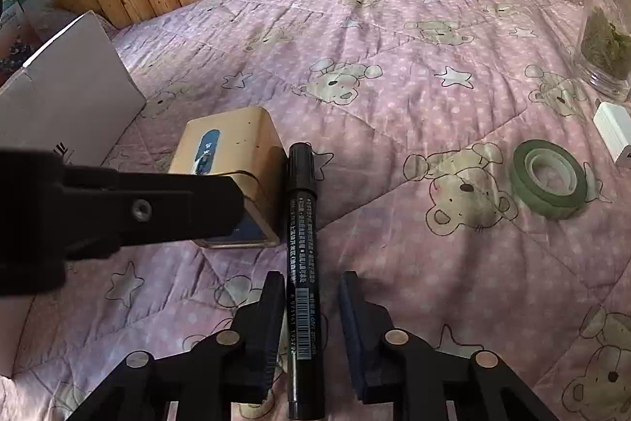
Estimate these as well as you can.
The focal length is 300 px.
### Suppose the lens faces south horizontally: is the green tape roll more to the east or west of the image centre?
west

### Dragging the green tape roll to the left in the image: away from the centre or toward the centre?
toward the centre

